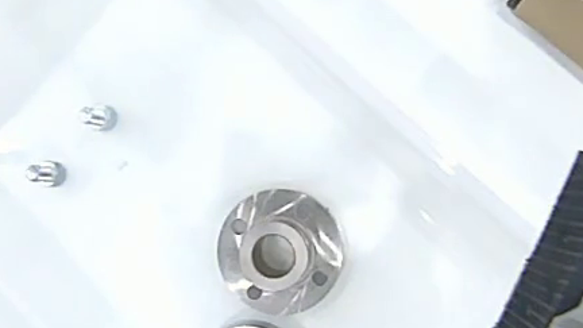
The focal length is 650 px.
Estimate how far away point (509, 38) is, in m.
0.276
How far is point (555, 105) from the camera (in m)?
0.272
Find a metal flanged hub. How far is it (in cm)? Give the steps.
Pixel: (280, 240)
Edge pixels: (235, 205), (325, 295)
Span in pixels = √((325 − 235)² + (295 − 205)²) = 127 px
Real span ≈ 5.7 cm
Depth = focal length × real span ÷ span in pixels = 650 × 5.7 ÷ 127 = 29.2 cm
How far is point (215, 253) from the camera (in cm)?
30.6
